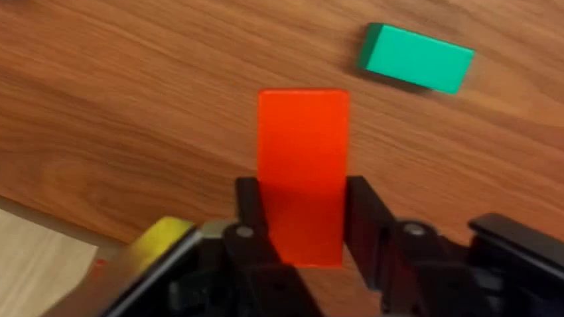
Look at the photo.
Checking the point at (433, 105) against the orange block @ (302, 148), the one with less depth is the orange block @ (302, 148).
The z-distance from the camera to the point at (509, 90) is 34.4 cm.
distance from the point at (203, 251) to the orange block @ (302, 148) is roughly 5.3 cm
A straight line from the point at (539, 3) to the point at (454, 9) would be 5.2 cm long.
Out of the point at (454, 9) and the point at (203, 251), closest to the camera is the point at (203, 251).
